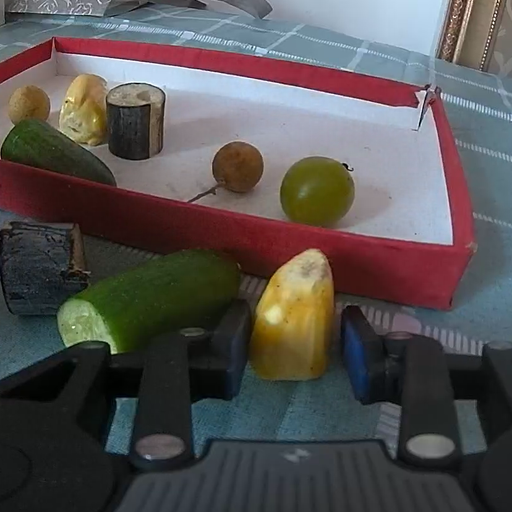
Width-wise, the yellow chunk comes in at 2.3 centimetres.
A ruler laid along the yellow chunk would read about 3.8 centimetres.
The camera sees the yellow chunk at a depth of 12.3 centimetres.
